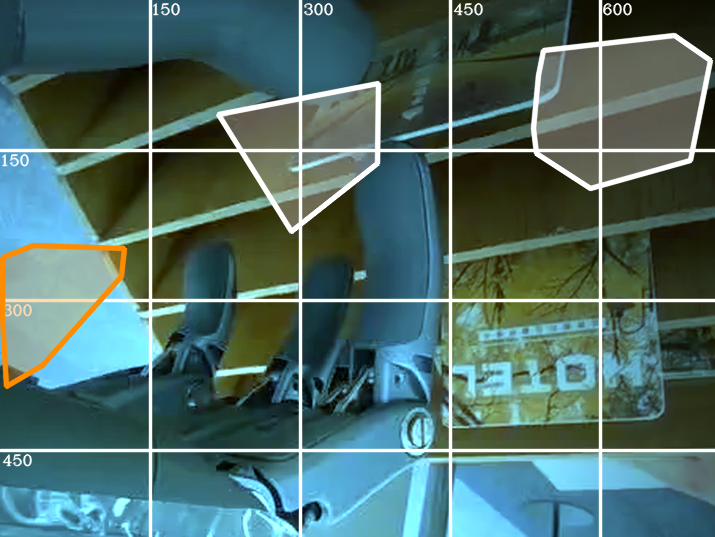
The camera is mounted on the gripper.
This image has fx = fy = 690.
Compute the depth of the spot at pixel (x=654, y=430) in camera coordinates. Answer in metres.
0.167 m

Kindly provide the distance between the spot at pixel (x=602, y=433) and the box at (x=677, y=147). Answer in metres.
0.072 m

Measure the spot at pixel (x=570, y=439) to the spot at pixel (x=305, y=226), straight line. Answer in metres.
0.098 m

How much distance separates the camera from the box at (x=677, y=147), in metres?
0.155 m

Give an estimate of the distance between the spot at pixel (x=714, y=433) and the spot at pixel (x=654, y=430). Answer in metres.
0.014 m

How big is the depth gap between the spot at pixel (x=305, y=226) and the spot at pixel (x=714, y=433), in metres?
0.050 m

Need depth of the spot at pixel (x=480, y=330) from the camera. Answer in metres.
0.176 m

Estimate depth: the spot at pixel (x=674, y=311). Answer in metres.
0.154 m

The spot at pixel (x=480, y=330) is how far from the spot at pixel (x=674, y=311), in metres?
0.046 m

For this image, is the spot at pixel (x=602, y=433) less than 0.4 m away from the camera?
yes

